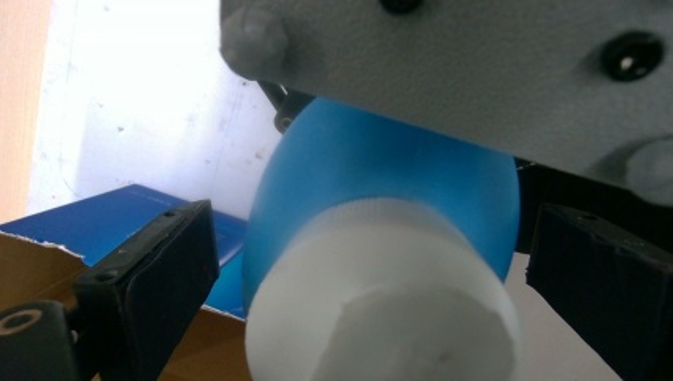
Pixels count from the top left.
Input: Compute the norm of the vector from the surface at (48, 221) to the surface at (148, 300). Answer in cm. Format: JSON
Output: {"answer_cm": 27.2}
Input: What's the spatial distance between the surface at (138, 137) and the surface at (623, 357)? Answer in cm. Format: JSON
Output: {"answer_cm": 42.6}
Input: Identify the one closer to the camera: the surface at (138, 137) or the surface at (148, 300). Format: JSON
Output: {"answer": "surface at (148, 300)"}
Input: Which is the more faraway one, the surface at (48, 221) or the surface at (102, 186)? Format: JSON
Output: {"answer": "surface at (102, 186)"}
